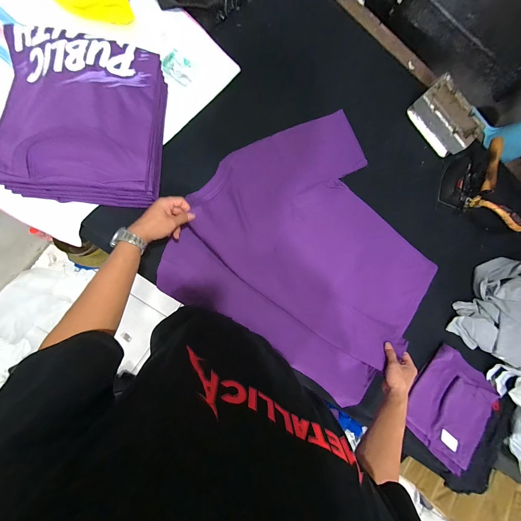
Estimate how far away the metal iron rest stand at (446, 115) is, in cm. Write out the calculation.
Edge pixels: (435, 80), (481, 139)
Actual span: about 24.8 cm
Apparent span = sqrt((481 - 435)^2 + (139 - 80)^2) = 75 px
Focal length: about 230 px
Distance = focal length * actual span / apparent span = 230 * 24.8 / 75 = 76.1 cm
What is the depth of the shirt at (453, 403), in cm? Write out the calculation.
Edge pixels: (482, 374), (428, 449)
Actual span: about 28.5 cm
Apparent span = sqrt((482 - 428)^2 + (449 - 374)^2) = 92 px
Distance = focal length * actual span / apparent span = 230 * 28.5 / 92 = 71.2 cm
